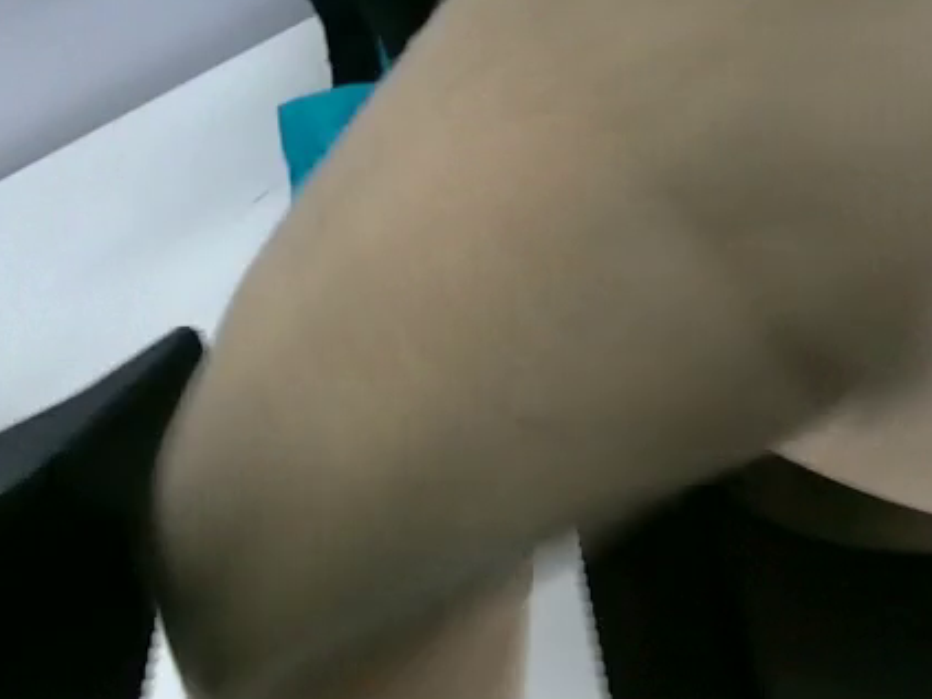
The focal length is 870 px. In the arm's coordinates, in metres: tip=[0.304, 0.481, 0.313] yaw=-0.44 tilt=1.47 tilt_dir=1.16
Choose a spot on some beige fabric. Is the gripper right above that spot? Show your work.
Beige fabric: pixel (662, 153)
Spot straight below the gripper: (525, 616)
Error right in the picture ~ 0.044 m
Error up in the picture ~ -0.016 m (measured in the arm's xy plane; from this camera angle, the point appears above the landing spot)
Picture right, in the arm's axes = (cos(yaw), sin(yaw)) = (cos(-0.44), sin(-0.44)) = (0.905, -0.426)
Picture up, in the arm's axes = (-sin(yaw), cos(yaw)) = (0.426, 0.905)
Move = error right * picture right + error up * picture up = 0.044 * (0.905, -0.426) + (-0.016) * (0.426, 0.905) = (0.033, -0.033) m
New position = tip + move = (0.304, 0.481) + (0.033, -0.033) = (0.337, 0.448) m
Length of the move = sqrt(0.033**2 + (-0.033)**2) = 0.047 m
Lined up (within 0.02 m)? 0.047 >= 0.02, so no
